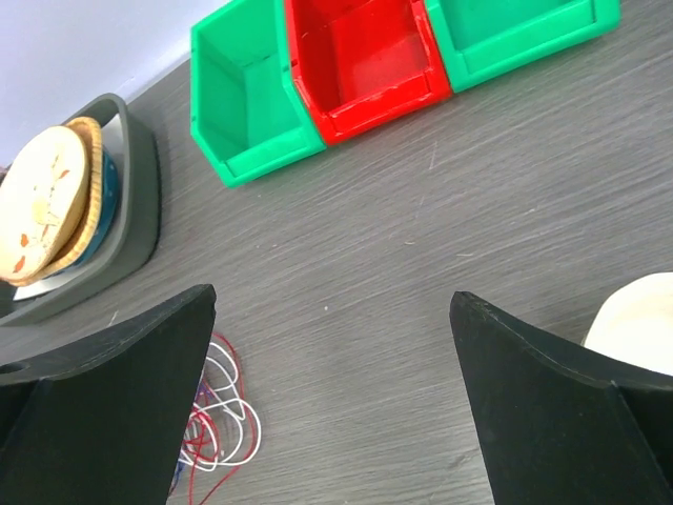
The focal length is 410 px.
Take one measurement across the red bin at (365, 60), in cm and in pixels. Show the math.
True size ≈ 12.0 cm
Edges: (292, 77), (432, 32)
Size in the image = √((432 − 292)² + (77 − 32)²) = 147 px
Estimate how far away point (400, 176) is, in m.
0.37
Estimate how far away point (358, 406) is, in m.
0.34
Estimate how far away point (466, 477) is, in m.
0.29
